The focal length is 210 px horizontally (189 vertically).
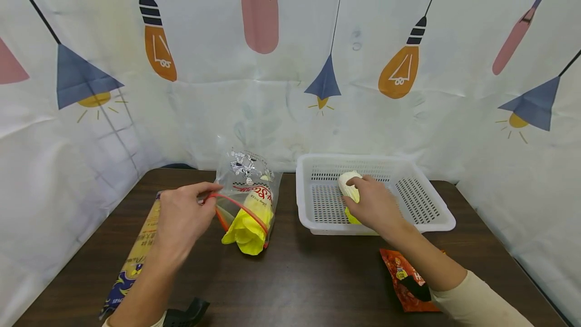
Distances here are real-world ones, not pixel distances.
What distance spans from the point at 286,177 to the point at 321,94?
321 mm

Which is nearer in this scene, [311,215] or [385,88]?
[385,88]

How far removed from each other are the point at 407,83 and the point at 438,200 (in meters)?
0.321

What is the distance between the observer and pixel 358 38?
454 millimetres

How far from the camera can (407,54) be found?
44.0 centimetres

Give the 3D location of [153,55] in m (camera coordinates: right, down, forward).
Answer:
(-0.326, -0.271, 0.472)

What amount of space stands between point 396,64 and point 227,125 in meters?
0.455

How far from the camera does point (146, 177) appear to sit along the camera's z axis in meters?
0.662

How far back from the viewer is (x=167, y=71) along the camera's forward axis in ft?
1.589

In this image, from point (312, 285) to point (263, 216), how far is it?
0.606 feet

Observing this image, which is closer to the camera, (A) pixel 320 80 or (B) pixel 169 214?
(B) pixel 169 214

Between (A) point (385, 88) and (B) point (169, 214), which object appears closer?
(B) point (169, 214)

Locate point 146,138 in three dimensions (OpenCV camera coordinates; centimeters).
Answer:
(-44.2, -8.2, 60.8)

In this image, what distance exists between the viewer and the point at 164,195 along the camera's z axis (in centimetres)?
31.8

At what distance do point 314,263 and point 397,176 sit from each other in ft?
1.269

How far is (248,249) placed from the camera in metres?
0.460

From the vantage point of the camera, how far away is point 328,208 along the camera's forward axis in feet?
1.944

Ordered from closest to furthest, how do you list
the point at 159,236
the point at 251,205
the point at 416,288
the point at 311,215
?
the point at 159,236, the point at 416,288, the point at 251,205, the point at 311,215

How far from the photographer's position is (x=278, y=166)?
2.247 ft

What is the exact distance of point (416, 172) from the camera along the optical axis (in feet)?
1.924

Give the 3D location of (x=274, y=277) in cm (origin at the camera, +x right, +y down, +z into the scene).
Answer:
(-5.0, 26.5, 44.0)

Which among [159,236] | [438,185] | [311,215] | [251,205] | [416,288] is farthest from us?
[438,185]

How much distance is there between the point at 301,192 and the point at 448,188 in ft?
1.769
